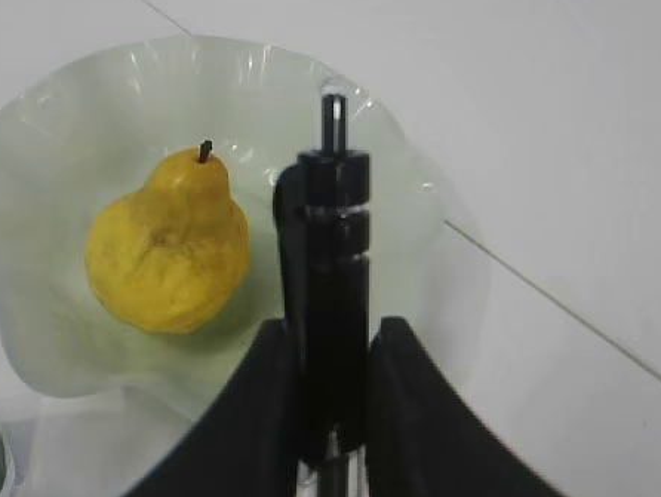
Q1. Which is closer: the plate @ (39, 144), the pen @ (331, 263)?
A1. the pen

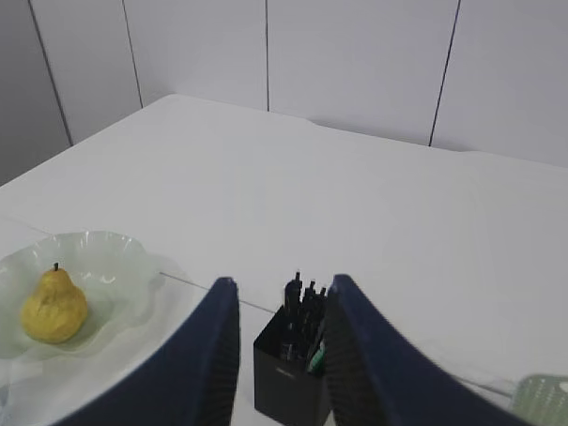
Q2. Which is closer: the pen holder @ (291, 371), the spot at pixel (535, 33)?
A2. the pen holder @ (291, 371)

